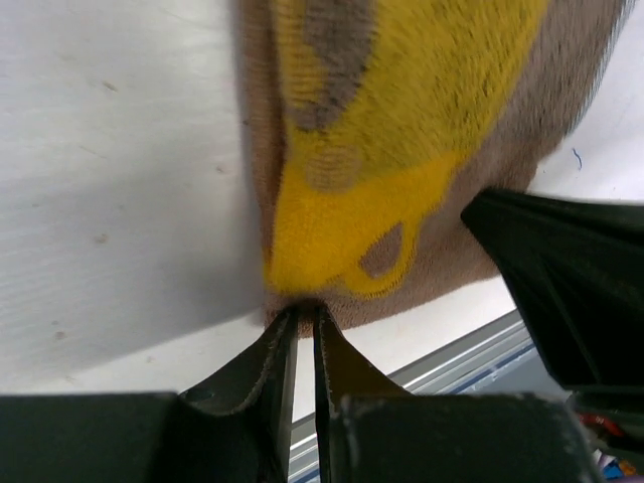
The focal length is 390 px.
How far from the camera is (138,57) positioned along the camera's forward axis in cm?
8.2

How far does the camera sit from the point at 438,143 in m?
0.12

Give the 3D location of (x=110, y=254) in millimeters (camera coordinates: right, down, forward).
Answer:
(-60, 3, 106)

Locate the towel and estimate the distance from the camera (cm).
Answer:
(403, 121), 11.1 cm

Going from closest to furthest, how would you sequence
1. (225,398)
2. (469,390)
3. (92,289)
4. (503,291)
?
1. (225,398)
2. (92,289)
3. (503,291)
4. (469,390)

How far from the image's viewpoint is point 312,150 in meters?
0.10

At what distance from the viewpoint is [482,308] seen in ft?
0.86

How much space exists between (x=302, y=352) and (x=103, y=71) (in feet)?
0.46

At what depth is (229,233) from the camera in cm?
12.2

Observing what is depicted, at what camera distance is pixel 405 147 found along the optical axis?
11.7 cm

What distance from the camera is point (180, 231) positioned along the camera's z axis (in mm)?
113

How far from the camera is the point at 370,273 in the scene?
0.15 meters

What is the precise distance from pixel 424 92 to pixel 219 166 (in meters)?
0.06

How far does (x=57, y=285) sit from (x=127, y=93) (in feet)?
0.18

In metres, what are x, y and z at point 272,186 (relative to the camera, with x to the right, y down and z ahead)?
(-0.016, -0.017, 0.114)

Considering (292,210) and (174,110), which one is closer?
(174,110)

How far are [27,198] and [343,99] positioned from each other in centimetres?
7.7

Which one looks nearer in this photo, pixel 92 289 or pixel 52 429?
pixel 52 429
